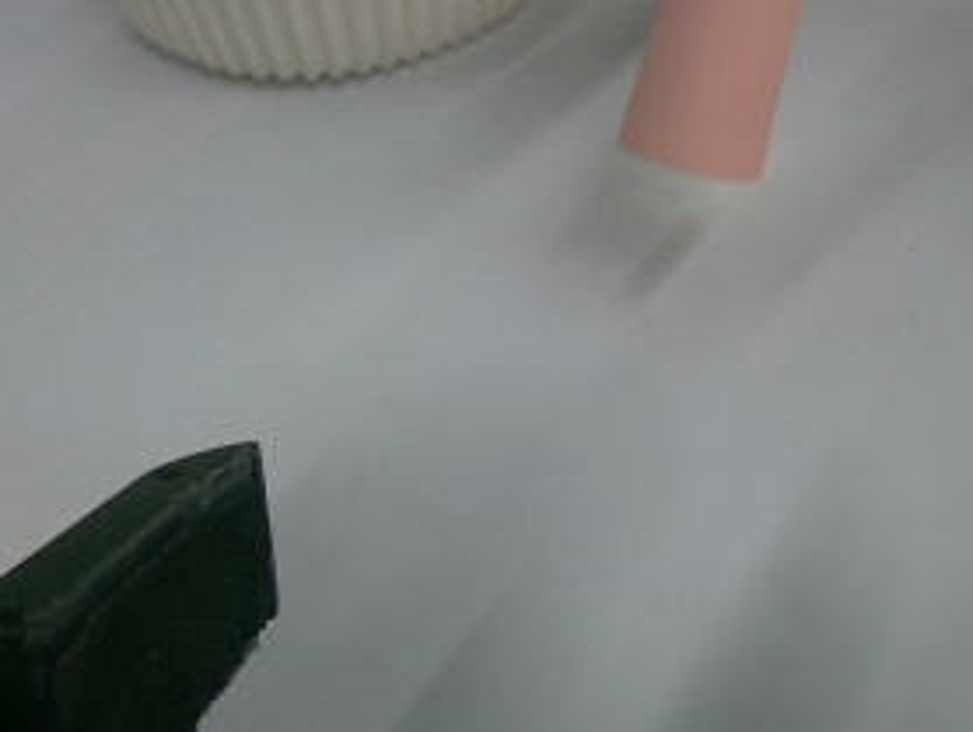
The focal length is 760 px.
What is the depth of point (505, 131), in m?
0.213
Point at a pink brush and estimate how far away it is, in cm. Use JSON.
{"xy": [705, 96], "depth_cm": 14.4}
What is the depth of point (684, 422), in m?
0.160
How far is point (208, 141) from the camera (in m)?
0.205
